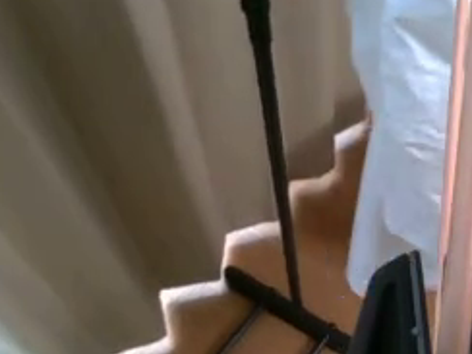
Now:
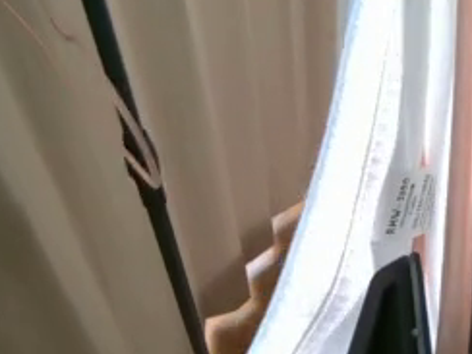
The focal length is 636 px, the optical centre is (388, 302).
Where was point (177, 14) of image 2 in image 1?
out of view
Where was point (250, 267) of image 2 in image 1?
[339, 138]
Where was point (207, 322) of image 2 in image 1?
[292, 184]
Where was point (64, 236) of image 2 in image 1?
[173, 71]
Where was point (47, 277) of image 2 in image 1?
[154, 108]
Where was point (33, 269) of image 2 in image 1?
[143, 98]
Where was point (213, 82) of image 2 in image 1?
out of view
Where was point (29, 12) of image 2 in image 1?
out of view
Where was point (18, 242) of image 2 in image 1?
[132, 69]
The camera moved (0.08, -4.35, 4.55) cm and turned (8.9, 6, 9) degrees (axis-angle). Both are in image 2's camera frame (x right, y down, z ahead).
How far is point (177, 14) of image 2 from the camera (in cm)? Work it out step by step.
Match in image 1: out of view, so can't triangulate
Estimated depth ~ 97.2 cm
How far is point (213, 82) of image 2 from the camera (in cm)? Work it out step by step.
Match in image 1: out of view, so can't triangulate
Estimated depth ~ 113.4 cm
